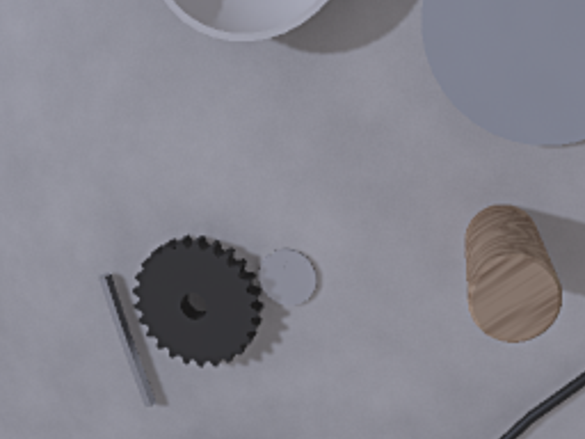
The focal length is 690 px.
**Question:** Let me check the distance from the coin located at <289, 277> to the cylinder located at <510, 275>. Measure in metres. A rough figure will do.
**Answer:** About 0.11 m

**Question:** Is the coaster located at <545, 24> more remote from the camera than the point at <337, 435>? Reply YES or NO.
**Answer:** NO

**Question:** How much further from the camera does the gear located at <218, 291> appear to be than the cylinder located at <510, 275>, in metres? A rough figure will do.
**Answer:** About 0.09 m

**Question:** What's the distance from my viewpoint to the coin located at <289, 277>, in metres? A rough figure will do.
**Answer:** About 0.29 m

